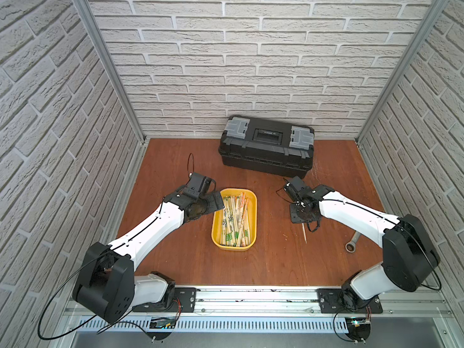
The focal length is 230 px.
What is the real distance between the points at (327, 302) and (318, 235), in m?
0.230
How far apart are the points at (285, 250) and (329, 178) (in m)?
0.416
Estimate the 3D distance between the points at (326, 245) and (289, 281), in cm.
20.3
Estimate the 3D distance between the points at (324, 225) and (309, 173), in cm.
25.6
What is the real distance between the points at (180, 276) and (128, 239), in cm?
42.7
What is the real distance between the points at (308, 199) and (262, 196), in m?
0.386
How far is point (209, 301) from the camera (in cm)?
76.8
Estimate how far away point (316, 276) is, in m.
0.814
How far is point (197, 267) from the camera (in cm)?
82.3
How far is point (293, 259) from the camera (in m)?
0.848
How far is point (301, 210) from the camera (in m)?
0.709
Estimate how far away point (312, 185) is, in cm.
105.5
